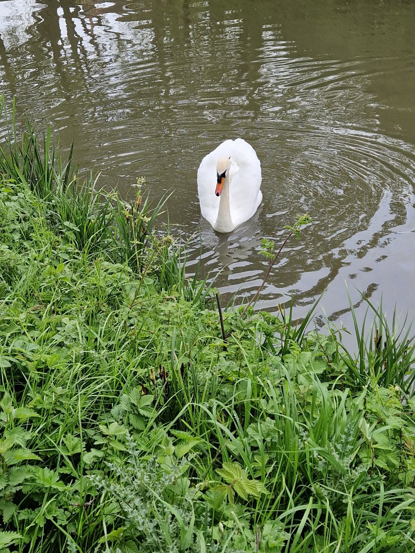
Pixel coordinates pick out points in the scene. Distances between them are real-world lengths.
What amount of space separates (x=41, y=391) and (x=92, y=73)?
8203 millimetres

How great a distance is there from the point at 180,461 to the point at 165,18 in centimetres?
1208

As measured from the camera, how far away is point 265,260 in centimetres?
528

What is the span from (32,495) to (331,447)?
45.9 inches

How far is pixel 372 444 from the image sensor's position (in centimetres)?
235

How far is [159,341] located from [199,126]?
5.46 meters

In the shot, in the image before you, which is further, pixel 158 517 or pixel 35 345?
pixel 35 345

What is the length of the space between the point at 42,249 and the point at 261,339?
160 cm

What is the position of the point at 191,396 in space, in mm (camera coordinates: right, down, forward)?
(-77, 568, 2656)

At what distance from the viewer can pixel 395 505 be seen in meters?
2.32

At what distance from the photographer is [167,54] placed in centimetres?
1034

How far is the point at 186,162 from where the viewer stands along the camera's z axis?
23.3ft

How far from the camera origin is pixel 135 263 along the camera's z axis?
416 centimetres

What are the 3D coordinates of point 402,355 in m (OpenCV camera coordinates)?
(1.15, 0.47, 3.31)

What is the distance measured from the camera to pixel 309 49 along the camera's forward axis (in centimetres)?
1031

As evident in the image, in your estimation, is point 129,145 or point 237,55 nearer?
point 129,145

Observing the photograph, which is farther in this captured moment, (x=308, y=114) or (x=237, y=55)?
(x=237, y=55)

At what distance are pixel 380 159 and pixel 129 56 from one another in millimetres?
5626

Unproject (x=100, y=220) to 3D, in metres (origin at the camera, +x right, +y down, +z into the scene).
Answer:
(-0.86, -0.45, 4.49)

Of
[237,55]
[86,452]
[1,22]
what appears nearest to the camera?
[86,452]

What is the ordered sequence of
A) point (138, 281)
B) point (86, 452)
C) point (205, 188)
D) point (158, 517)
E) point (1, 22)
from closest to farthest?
point (158, 517), point (86, 452), point (138, 281), point (205, 188), point (1, 22)

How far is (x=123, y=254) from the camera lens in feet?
13.7

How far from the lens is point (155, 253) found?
3441mm
